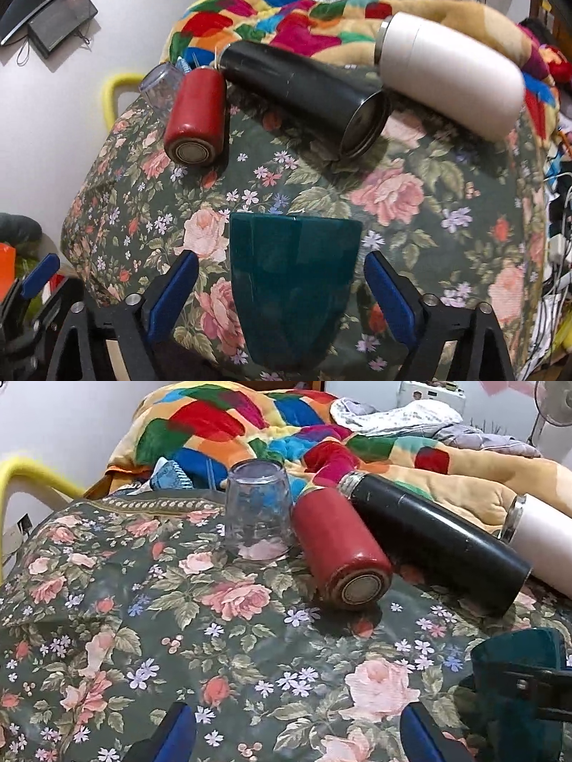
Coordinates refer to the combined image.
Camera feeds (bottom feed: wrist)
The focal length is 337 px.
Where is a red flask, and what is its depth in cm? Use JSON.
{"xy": [342, 553], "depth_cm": 24.6}
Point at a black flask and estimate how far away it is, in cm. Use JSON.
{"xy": [435, 542], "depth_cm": 28.0}
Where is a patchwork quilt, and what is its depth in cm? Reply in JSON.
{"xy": [244, 422], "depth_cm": 69.9}
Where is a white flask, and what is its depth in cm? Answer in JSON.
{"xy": [558, 547], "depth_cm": 27.1}
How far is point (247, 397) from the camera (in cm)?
78.1
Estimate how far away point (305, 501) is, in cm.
29.4
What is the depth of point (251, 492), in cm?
28.3
